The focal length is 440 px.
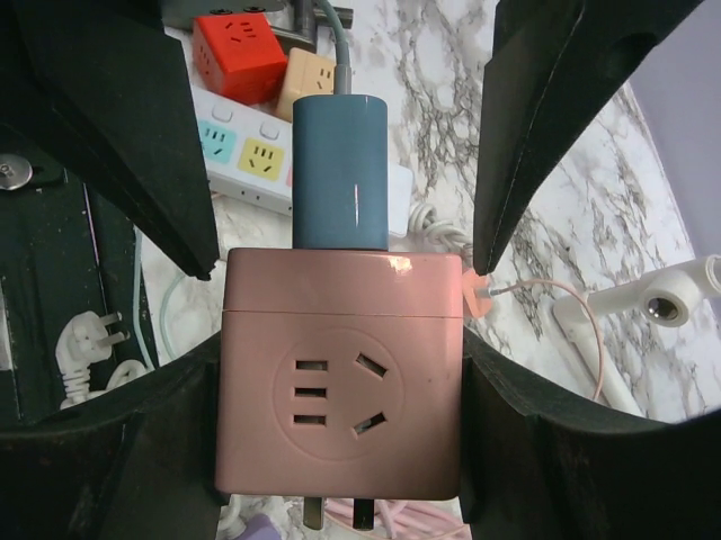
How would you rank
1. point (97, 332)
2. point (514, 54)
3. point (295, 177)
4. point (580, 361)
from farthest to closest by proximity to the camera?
point (580, 361) → point (97, 332) → point (295, 177) → point (514, 54)

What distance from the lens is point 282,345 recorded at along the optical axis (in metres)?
0.104

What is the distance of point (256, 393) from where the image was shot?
0.103 m

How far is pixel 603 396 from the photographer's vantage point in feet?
1.641

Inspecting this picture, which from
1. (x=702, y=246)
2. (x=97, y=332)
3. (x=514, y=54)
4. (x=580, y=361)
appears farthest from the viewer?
(x=702, y=246)

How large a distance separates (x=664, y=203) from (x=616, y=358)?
0.877ft

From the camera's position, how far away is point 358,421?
102 millimetres

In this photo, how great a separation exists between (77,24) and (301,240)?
0.215 ft

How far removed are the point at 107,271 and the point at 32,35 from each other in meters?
0.305

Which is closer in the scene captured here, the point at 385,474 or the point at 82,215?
the point at 385,474

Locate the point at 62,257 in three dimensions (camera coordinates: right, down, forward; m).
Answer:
(-0.229, -0.012, 0.333)

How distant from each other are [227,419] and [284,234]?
0.312m

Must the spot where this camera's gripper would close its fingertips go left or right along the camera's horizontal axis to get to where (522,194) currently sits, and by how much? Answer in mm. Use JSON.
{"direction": "right", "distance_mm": 45}

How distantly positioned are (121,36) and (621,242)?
0.620 metres

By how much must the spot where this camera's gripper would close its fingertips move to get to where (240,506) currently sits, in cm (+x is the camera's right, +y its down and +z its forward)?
(-8.9, 16.1, 18.9)

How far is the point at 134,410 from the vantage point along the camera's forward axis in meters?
0.076

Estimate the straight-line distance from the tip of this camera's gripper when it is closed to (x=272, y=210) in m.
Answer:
0.279

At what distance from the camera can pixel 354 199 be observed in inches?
4.52

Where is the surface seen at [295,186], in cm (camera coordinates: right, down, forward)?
(-1.8, -2.3, 11.9)

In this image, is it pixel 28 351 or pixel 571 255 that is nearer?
pixel 28 351

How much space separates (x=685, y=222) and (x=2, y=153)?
31.94 inches

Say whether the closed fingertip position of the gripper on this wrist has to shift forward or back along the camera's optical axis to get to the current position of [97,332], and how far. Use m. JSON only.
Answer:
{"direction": "forward", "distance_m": 0.148}

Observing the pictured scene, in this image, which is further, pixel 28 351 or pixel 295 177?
pixel 28 351

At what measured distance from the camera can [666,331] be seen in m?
0.572

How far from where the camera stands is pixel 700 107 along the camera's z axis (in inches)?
23.99

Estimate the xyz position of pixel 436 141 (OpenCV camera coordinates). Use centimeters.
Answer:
(8.3, -14.9, 50.0)

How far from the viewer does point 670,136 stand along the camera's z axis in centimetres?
65.0
